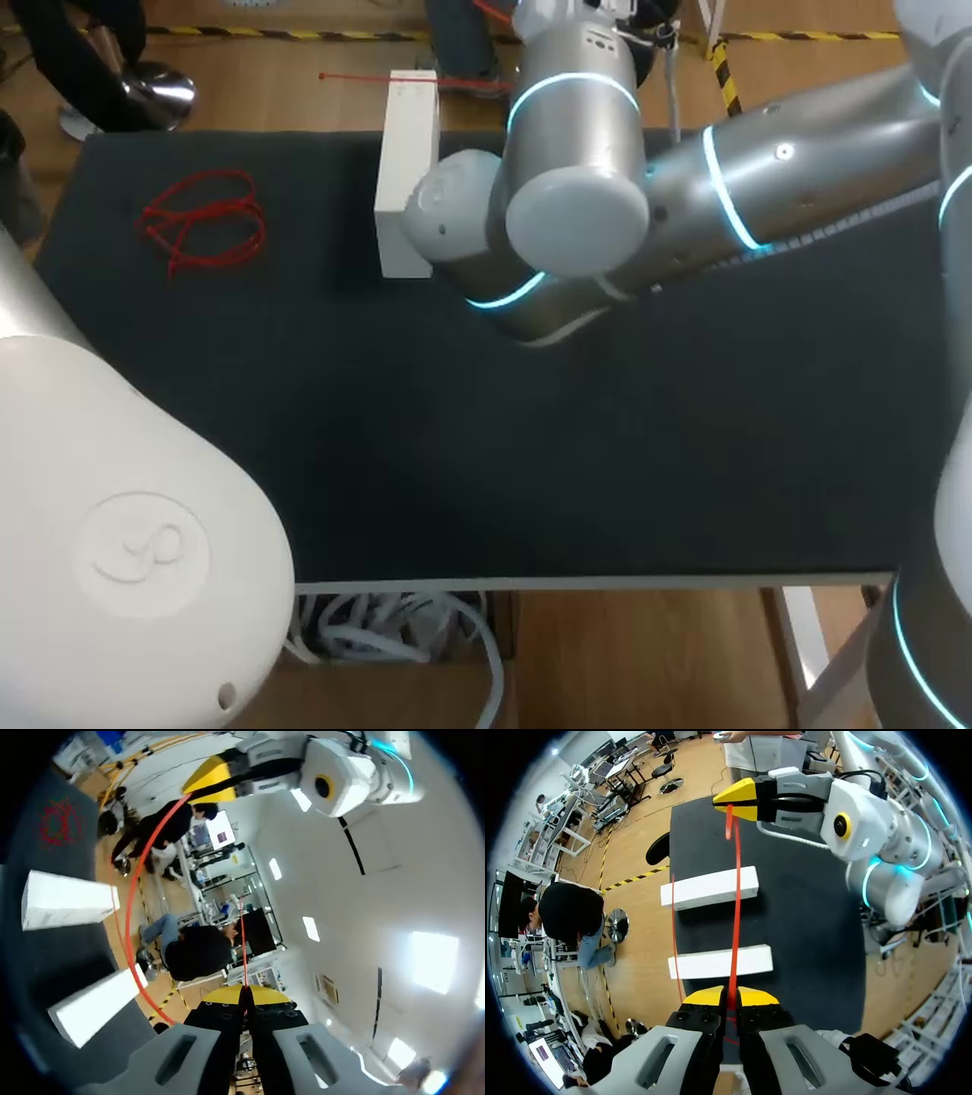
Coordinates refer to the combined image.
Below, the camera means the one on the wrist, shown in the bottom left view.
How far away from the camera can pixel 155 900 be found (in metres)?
2.173

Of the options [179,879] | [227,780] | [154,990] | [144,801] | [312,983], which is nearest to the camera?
[227,780]

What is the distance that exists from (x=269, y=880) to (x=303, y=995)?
4.018 metres

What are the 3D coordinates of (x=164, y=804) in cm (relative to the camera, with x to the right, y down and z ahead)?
(-146.0, -200.1, 205.8)

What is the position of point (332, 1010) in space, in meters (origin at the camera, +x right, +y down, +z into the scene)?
(2.374, 2.606, 3.393)

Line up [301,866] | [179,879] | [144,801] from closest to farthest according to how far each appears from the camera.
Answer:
1. [144,801]
2. [301,866]
3. [179,879]

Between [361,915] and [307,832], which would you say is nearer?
[361,915]

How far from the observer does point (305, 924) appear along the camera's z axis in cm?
386.5

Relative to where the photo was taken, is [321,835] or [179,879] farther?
[179,879]

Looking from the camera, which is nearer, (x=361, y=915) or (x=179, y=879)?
(x=361, y=915)

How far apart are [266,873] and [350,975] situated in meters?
3.970

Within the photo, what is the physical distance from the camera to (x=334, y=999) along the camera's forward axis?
10.448 ft

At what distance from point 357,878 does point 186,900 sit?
3.616 metres

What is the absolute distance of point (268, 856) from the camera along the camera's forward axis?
4.864 metres

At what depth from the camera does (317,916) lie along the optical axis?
308.0 cm

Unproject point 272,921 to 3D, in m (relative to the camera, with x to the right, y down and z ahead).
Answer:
(0.965, 0.199, 5.740)

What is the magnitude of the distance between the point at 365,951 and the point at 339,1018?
2.658 metres

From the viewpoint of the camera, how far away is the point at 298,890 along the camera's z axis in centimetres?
364.1

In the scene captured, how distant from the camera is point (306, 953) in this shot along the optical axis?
14.471 ft

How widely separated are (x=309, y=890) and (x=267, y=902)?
2303 millimetres

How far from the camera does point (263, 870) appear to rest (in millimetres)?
5151

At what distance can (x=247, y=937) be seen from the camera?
2.211 metres

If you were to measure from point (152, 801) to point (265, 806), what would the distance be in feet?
9.016
